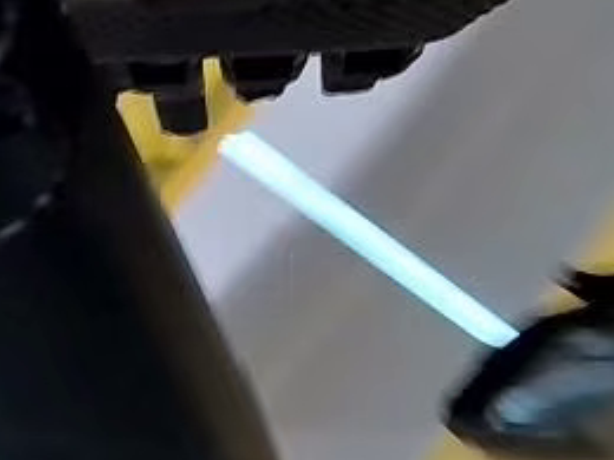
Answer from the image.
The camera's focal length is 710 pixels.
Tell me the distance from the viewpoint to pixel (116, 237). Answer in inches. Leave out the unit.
2.5
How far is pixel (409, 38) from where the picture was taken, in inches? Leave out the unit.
3.3
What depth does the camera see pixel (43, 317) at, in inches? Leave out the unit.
2.3
